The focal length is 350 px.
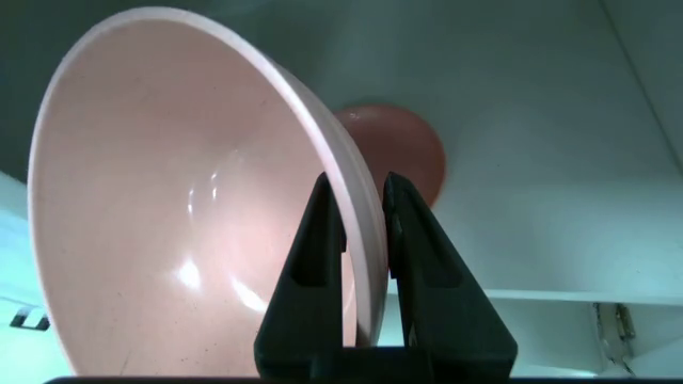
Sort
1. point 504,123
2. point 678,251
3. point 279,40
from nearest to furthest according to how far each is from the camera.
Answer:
point 678,251
point 504,123
point 279,40

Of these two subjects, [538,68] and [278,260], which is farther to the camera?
[538,68]

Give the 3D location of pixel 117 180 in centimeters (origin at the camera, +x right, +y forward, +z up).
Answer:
(-9.3, 14.6, 0.6)

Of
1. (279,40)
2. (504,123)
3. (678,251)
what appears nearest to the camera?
(678,251)

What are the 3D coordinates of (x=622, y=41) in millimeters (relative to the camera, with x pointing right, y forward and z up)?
(241, 291, 131)

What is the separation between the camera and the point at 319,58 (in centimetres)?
42.9

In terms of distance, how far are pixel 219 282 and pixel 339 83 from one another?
0.293 m

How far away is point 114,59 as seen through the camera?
111 mm

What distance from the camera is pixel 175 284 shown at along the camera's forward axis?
158 mm

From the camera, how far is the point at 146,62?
4.60 inches

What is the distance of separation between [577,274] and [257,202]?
0.663 feet

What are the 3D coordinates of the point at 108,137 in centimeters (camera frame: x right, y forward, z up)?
(-9.1, 13.7, 2.3)

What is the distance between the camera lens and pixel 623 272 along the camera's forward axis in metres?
0.209

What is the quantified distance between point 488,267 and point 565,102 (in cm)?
15.4

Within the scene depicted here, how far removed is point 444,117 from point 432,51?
95 millimetres

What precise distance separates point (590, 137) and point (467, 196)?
10.0 centimetres

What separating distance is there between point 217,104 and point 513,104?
25.6 cm

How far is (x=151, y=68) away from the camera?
120 mm

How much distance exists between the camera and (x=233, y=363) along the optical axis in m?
0.149

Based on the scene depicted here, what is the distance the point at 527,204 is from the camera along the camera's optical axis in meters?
0.249

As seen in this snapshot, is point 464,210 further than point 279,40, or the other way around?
point 279,40

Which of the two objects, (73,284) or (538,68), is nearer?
(73,284)

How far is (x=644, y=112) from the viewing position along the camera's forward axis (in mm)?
252
